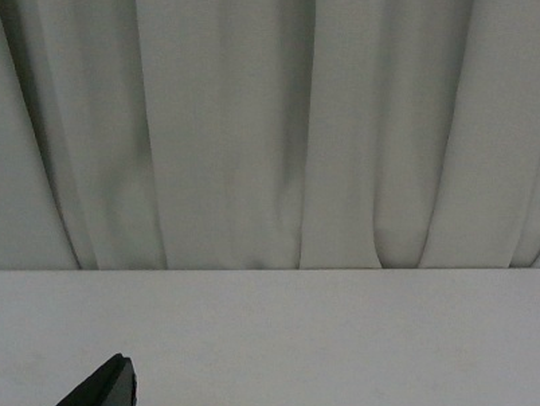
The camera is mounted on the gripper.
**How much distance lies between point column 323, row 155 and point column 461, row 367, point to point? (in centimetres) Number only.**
22.3

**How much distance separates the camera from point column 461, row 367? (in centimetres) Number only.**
45.3

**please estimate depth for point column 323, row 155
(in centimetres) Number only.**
48.5

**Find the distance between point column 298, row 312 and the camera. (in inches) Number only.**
20.6

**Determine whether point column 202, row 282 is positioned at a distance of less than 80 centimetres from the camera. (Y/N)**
Y

